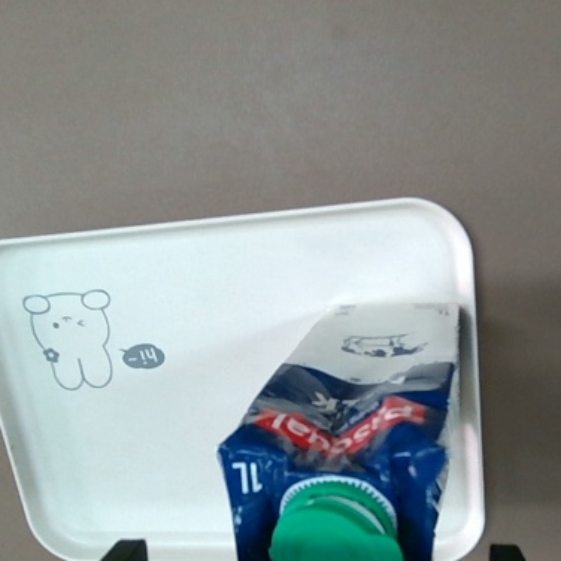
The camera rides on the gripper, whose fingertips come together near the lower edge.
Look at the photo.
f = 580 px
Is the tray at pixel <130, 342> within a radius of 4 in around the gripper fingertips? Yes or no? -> No
